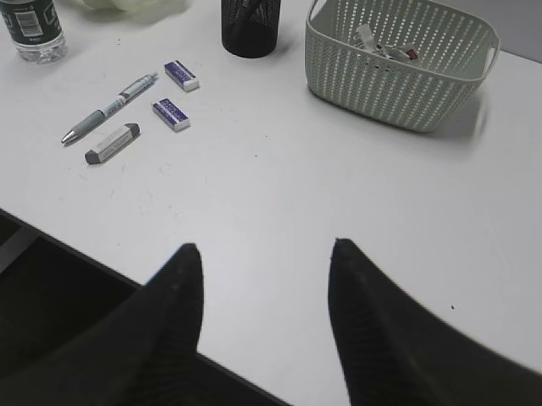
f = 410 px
The surface at x=178, y=68 lies at roughly 51.9 centimeters from the camera.
Relative to the camera, the surface at x=113, y=339 sits at a depth of 7.2 centimeters.
Of the surface at x=226, y=379 and the surface at x=99, y=84, the shallower in depth is the surface at x=226, y=379.
The camera sees the surface at x=151, y=151 at a depth of 44.4 centimeters.
